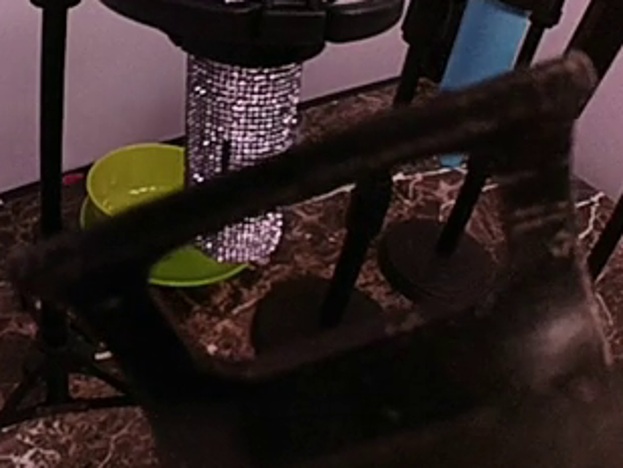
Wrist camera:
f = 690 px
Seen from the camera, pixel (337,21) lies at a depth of 175 mm.
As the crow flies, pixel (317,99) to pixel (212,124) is 612 mm.
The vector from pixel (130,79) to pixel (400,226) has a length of 284 mm.
